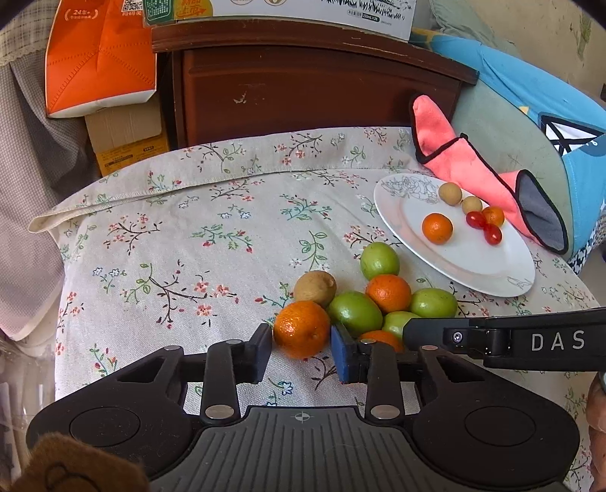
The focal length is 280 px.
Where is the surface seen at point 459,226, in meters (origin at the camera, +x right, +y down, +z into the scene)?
(0.175, -0.041, 0.283)

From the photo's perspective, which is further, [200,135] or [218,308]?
[200,135]

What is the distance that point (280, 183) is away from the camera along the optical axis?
0.981ft

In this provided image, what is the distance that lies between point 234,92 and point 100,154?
10.36 inches

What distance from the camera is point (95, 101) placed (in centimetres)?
24.9

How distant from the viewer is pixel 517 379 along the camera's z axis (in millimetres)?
157

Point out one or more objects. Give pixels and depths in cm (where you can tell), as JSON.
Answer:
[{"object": "dark wooden cabinet", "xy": [303, 83], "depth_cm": 28.7}, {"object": "brown kiwi", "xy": [314, 288], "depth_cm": 17.5}, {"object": "orange box", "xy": [99, 57]}]

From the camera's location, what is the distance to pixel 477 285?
0.663 feet

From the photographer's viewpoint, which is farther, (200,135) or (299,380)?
(200,135)

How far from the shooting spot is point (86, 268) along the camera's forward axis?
18.5 cm

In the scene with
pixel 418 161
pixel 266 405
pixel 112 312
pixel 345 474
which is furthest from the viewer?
pixel 418 161

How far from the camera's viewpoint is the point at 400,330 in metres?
0.158

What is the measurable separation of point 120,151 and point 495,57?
0.641 metres

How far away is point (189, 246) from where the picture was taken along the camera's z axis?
0.215m

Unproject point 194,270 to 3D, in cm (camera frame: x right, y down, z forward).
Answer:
(-8.2, 0.6, 20.1)

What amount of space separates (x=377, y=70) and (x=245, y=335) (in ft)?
1.157

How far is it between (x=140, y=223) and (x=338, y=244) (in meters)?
0.181

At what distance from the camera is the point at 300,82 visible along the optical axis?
285mm
